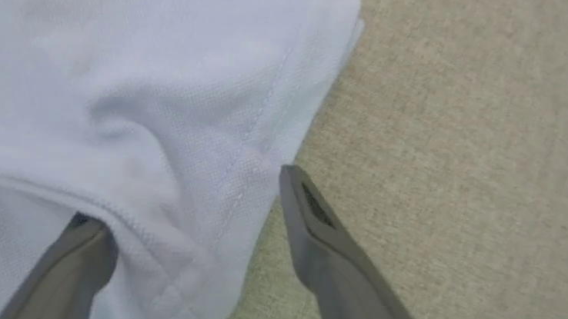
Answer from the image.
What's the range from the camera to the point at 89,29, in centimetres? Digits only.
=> 11.5
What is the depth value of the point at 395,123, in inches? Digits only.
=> 6.1
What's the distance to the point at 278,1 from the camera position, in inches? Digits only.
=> 5.3
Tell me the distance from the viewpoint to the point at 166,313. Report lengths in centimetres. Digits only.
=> 11.5
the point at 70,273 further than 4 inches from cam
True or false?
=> False.
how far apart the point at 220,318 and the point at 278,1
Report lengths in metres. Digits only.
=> 0.109
